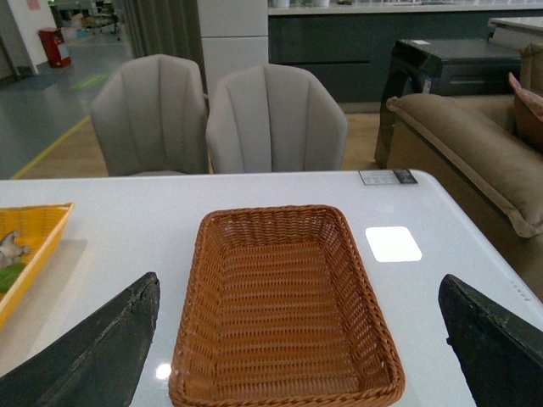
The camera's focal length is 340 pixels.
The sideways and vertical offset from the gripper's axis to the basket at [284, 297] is 1.1 centimetres to the right and 30.5 centimetres down.
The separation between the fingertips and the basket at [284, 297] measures 42.7 centimetres.
